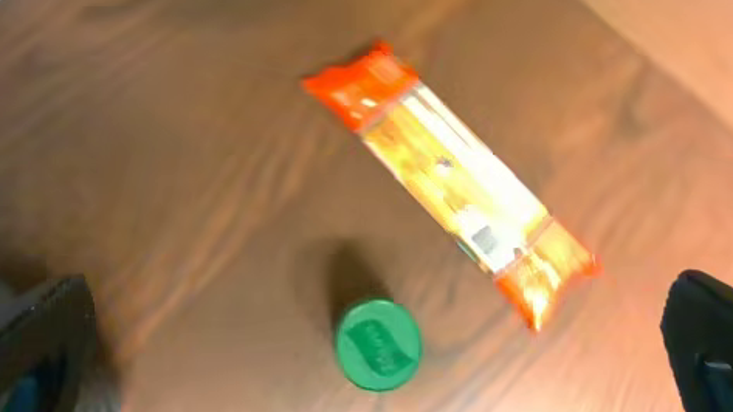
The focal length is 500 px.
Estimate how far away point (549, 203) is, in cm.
50.6
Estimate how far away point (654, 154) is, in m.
0.533
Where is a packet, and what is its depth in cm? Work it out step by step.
Pixel: (443, 164)
Edge pixels: (347, 64), (561, 292)
Apparent size = sqrt((561 - 347)**2 + (292 - 64)**2) = 313 px
True size ~ 29.8 cm
Depth = focal length * true size / apparent size = 500 * 29.8 / 313 = 47.6 cm
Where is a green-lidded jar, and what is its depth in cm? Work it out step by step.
Pixel: (378, 335)
Edge pixels: (335, 345), (422, 345)
Apparent size = 422 - 335 = 87 px
True size ~ 6.5 cm
Depth = focal length * true size / apparent size = 500 * 6.5 / 87 = 37.4 cm
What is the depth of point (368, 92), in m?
0.489
